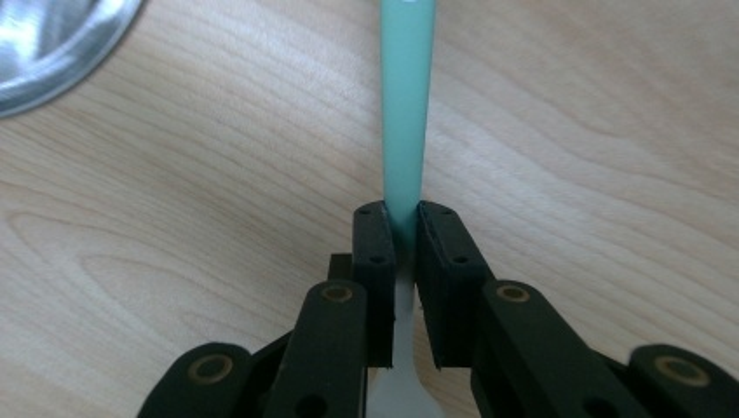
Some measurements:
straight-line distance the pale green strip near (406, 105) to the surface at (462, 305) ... 4 centimeters
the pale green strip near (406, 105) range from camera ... 8 centimeters
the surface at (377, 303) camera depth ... 8 centimeters
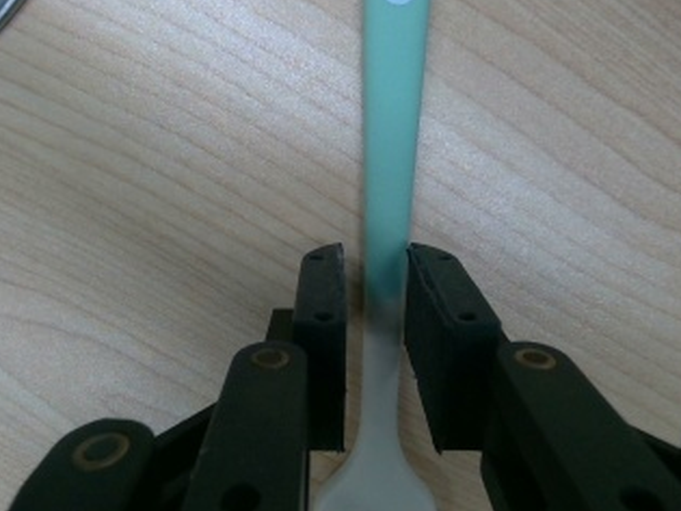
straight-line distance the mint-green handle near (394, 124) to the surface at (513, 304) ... 6 centimeters
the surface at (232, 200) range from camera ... 11 centimeters
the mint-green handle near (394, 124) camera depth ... 9 centimeters
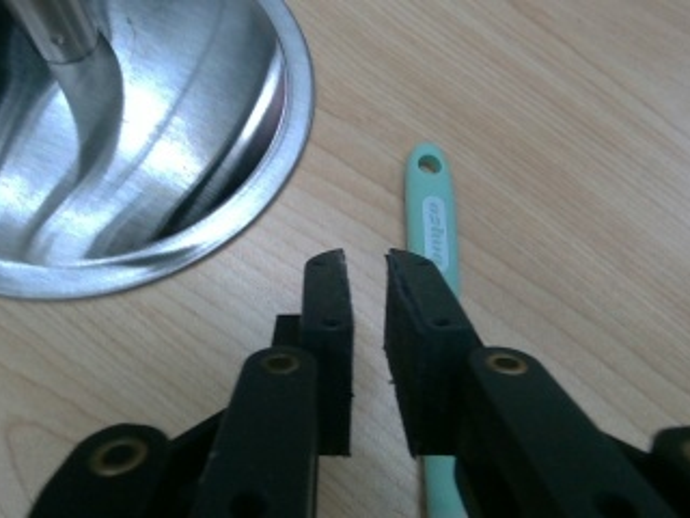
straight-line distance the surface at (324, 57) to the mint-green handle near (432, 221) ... 7 centimeters
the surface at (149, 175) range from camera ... 14 centimeters
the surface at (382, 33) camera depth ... 18 centimeters
